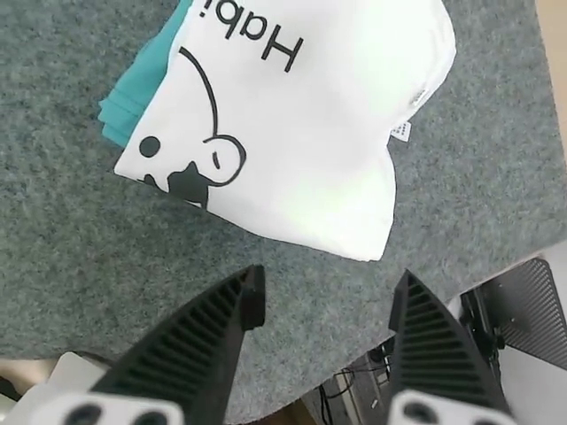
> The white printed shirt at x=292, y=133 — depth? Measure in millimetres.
~210 millimetres
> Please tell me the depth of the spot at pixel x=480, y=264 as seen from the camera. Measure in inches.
~13.5 inches
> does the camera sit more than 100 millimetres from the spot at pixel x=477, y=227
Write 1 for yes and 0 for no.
1
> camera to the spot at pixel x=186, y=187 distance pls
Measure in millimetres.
~202 millimetres
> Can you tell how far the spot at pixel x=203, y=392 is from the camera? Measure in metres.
~0.083 metres
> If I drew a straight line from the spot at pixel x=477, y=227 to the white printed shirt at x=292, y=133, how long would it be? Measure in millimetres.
~209 millimetres
